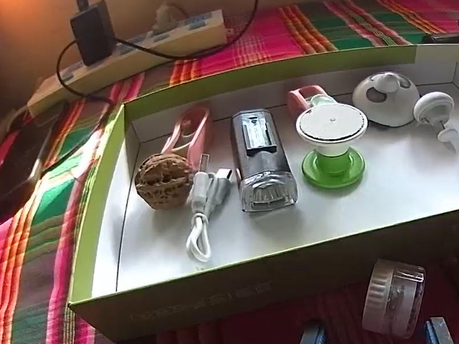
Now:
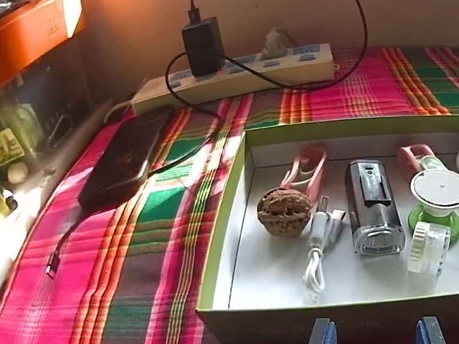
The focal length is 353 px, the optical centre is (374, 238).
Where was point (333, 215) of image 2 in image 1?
[218, 174]
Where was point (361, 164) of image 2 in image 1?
[244, 114]
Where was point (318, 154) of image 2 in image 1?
[201, 114]
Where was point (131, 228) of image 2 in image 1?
[26, 233]
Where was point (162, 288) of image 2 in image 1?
[56, 291]
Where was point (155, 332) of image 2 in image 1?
[53, 341]
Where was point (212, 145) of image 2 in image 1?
[102, 130]
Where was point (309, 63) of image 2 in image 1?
[199, 30]
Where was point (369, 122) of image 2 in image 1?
[253, 71]
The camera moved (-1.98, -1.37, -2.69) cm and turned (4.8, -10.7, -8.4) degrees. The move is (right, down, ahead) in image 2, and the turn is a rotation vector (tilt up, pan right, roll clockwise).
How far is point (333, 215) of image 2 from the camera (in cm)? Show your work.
In image 1: (218, 174)
Lens distortion: too large to triangulate
Estimated depth ≈ 21.2 cm
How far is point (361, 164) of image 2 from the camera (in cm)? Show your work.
In image 1: (244, 114)
Lens distortion: too large to triangulate
Estimated depth ≈ 22.3 cm
